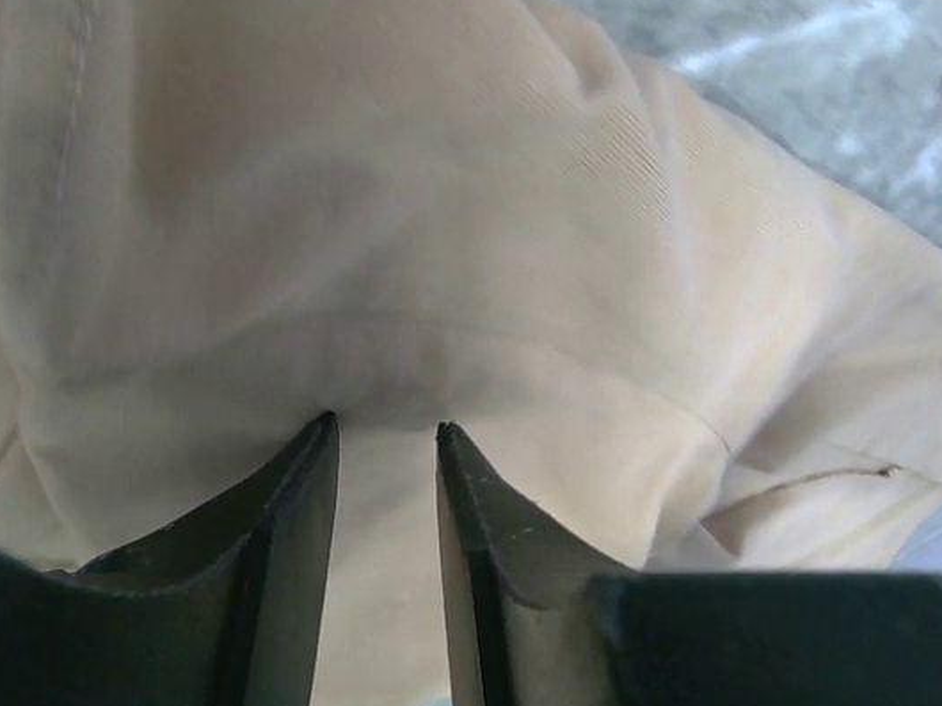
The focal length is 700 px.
gripper tip distance to the tan cloth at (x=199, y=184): 0.07 m
